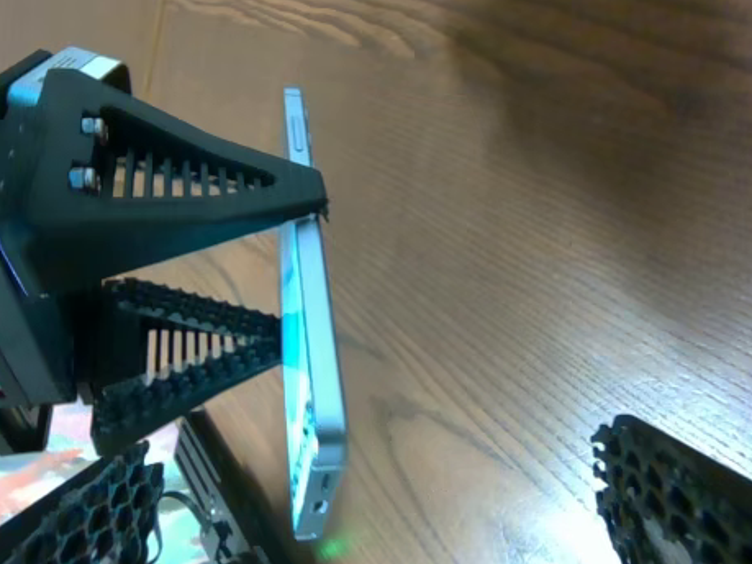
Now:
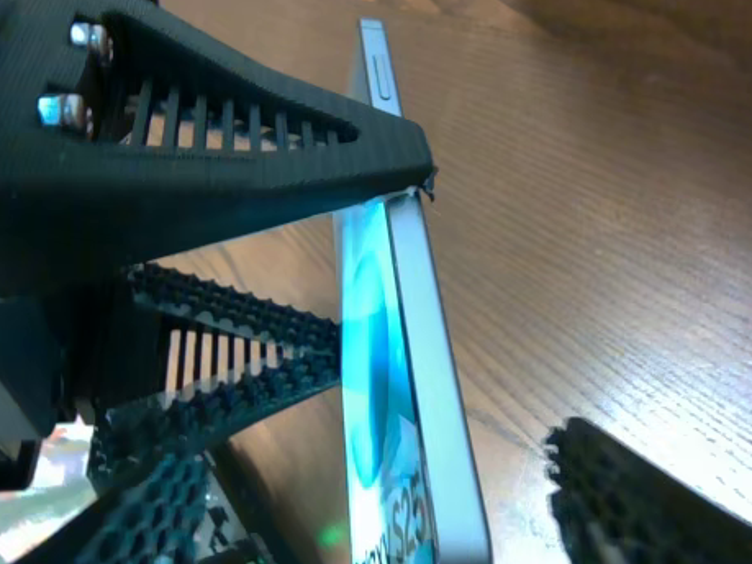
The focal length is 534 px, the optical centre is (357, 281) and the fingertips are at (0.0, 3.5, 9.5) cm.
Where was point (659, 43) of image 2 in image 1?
[603, 88]
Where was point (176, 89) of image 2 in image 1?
[150, 155]
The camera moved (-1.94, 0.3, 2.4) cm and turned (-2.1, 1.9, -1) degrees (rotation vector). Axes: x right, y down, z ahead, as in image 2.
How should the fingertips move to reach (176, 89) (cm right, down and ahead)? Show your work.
Match in image 1: (150, 155)
Lens distortion: small
Without the rotation = (150, 155) rotated by (2.1, -1.9, 1) degrees = (130, 128)
Parallax in x = 130 − 176 = -46 px
Pixels from centre = 130 − 357 = -227 px
Depth = (focal length × move right − pixels from centre × move ahead) ÷ parallax = (534 × (-1.94) − (-227) × 2.4) ÷ (-46) = (-1035.96 − (-544.8)) ÷ (-46) = -491.16 ÷ (-46) = 10.7 cm
Right of the camera = (x − centre x) × depth ÷ focal length = (176 − 357) × 10.7 ÷ 534 = -3.6 cm
Down from the camera = (y − centre y) × depth ÷ focal length = (89 − 281) × 10.7 ÷ 534 = -3.8 cm
Offset = (right, down, depth) − fingertips = (-3.6, -3.8, 10.7) − (0.0, 3.5, 9.5) = (-3.6, -7.3, 1.2) cm
Between the fingers? no
